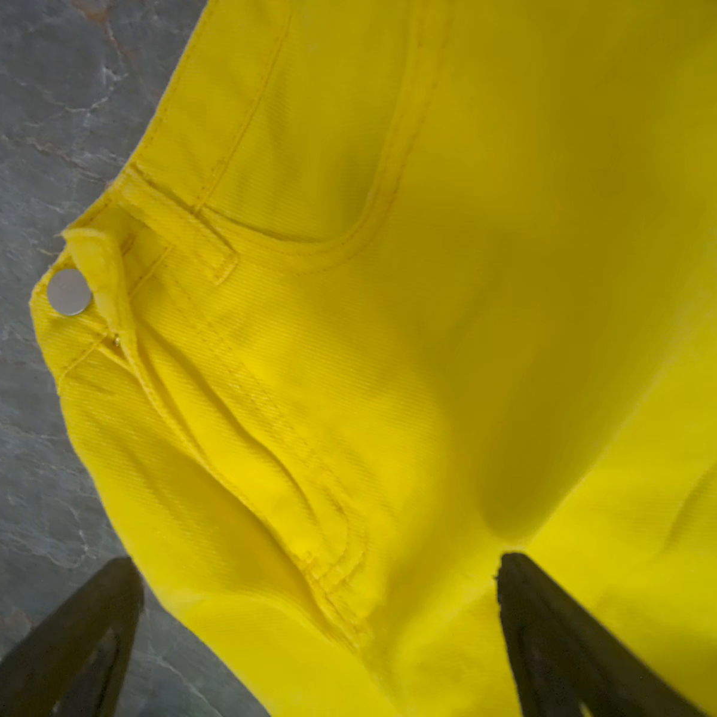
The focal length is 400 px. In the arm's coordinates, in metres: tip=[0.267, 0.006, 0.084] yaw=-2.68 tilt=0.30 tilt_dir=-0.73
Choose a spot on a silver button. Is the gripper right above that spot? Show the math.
Silver button: pixel (69, 292)
Going straight down, the gripper lands at: (324, 458)
Error right in the picture ≈ -0.095 m
Error up in the picture ≈ 0.061 m
Picture right, in the arm's axes = (cos(yaw), sin(yaw)) = (cos(-2.68), sin(-2.68)) = (-0.895, -0.445)
Picture up, in the arm's axes = (-sin(yaw), cos(yaw)) = (0.445, -0.895)
Move = error right · picture right + error up · picture up = -0.095 · (-0.895, -0.445) + 0.061 · (0.445, -0.895) = (0.112, -0.012) m
Goal = tip + move = (0.267, 0.006) + (0.112, -0.012) = (0.379, -0.006) m
Distance to move = √(0.112² + (-0.012)²) = 0.113 m
Lined up (within 0.02 m)? 0.113 ≥ 0.02, so no
